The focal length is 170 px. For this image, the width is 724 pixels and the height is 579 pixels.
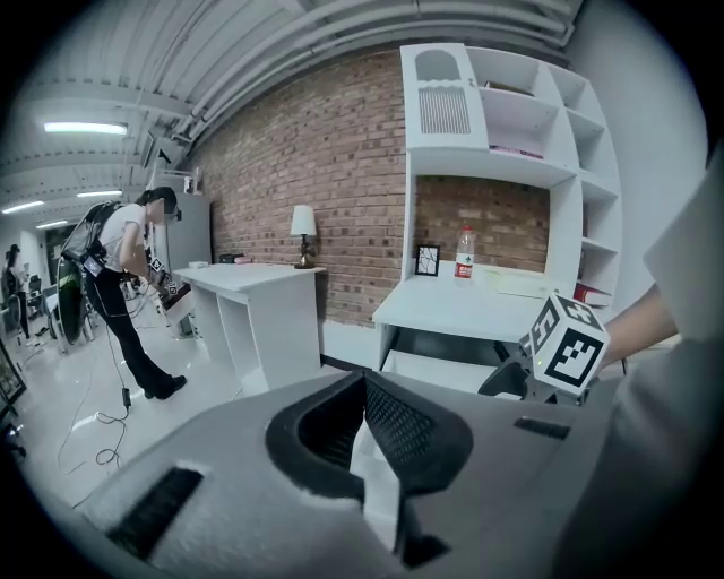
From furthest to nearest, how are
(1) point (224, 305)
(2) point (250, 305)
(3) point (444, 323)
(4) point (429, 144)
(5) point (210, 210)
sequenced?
(5) point (210, 210)
(1) point (224, 305)
(2) point (250, 305)
(4) point (429, 144)
(3) point (444, 323)

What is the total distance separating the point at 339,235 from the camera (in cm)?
102.9

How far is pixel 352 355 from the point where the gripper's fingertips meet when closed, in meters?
1.16

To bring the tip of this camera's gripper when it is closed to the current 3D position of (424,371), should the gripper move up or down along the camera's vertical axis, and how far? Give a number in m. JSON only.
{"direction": "down", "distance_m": 0.146}

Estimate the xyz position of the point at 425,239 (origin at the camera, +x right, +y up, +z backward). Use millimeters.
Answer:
(337, 265, -862)

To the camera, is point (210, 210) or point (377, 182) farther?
point (210, 210)

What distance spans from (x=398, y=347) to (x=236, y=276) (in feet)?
2.85

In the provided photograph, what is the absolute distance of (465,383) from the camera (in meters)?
0.34

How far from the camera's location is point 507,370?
20.5 centimetres

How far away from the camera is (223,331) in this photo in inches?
42.63

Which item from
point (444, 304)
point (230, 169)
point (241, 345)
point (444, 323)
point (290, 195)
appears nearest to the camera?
point (444, 323)

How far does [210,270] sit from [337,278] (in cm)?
92.0

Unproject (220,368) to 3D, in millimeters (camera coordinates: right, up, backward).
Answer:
(-1139, -637, -1057)

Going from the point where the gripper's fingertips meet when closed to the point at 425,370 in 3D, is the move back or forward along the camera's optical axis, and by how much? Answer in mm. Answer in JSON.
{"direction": "forward", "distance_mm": 261}

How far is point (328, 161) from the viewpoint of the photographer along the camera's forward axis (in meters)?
0.94

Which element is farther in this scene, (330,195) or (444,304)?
(330,195)

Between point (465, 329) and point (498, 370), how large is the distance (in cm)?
9.0

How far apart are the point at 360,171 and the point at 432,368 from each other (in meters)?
1.04

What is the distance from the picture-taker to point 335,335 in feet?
3.90

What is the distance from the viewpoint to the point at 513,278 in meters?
0.49

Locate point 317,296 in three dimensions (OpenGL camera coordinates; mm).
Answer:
(-324, -59, -1194)

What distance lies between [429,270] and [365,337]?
602 mm

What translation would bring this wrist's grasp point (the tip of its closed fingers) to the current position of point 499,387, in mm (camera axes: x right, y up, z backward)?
(215, -108, -101)

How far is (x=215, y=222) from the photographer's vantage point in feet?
5.01

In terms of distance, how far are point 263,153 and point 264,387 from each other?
5.838ft

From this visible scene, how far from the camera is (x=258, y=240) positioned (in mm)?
1299

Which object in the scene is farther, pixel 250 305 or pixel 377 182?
pixel 377 182
